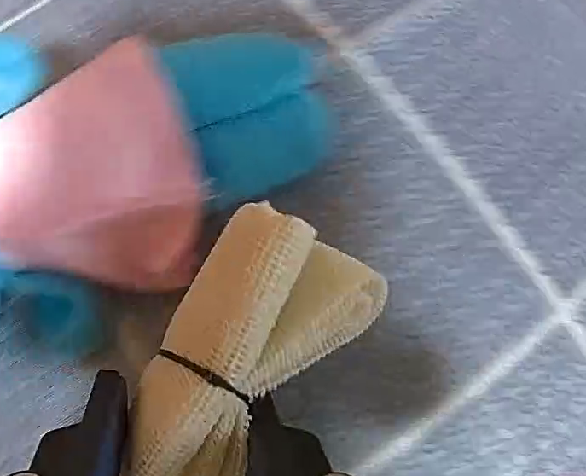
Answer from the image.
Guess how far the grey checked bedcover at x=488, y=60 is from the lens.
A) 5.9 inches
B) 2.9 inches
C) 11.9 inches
A
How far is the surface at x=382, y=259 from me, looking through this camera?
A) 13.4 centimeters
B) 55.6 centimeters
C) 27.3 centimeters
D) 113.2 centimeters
A
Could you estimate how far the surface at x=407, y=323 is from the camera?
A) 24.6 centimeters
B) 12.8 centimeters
B
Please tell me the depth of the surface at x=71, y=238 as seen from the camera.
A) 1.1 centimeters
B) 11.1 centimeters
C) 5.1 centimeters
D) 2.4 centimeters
B
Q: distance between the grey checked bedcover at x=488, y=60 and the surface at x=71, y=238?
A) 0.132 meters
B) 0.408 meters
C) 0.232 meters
A
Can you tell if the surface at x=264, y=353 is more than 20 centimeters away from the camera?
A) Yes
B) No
B
